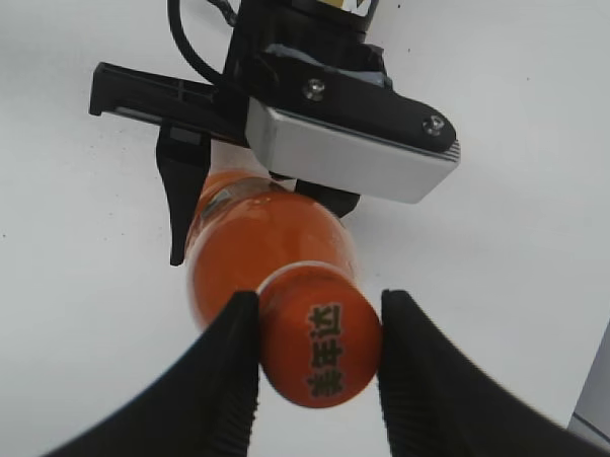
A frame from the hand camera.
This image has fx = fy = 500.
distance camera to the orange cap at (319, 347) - 10.9 cm
